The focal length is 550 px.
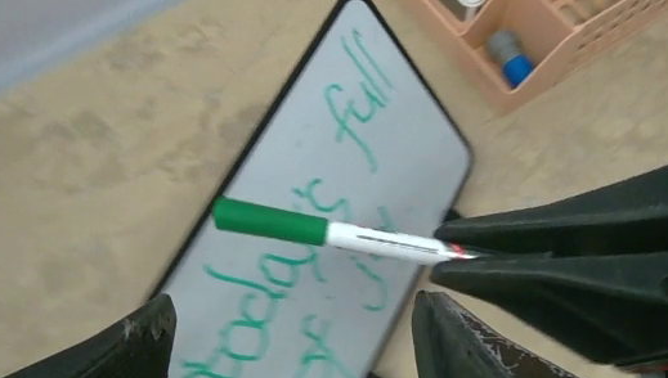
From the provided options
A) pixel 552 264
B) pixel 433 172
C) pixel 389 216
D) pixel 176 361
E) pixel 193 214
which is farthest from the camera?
pixel 193 214

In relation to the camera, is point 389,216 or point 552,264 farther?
point 389,216

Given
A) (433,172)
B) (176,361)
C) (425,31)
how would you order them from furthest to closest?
(425,31) > (433,172) > (176,361)

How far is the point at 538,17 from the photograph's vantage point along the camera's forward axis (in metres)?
0.525

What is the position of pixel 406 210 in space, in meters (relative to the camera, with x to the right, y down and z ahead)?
(0.059, 0.018, 0.456)

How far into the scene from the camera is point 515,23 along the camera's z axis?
0.561m

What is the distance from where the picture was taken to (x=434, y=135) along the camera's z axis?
469 mm

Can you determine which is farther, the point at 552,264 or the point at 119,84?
the point at 119,84

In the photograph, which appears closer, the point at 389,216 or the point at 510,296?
the point at 510,296

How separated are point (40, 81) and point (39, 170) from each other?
0.114 meters

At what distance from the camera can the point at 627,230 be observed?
180 mm

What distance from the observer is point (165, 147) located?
1.892 feet

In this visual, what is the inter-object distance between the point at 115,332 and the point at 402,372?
0.397 meters

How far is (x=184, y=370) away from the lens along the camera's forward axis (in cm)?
33.2

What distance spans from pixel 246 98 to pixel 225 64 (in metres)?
0.052

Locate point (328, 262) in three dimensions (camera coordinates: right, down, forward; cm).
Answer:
(-0.4, 5.4, 40.2)

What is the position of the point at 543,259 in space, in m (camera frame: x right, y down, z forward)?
(0.072, 0.024, 0.189)

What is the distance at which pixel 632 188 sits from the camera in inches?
7.20

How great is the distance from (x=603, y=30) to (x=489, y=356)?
0.518 m

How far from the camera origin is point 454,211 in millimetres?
496

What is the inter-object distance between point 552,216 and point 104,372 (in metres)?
0.153

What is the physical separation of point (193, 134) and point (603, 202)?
0.465m

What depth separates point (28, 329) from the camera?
0.508m
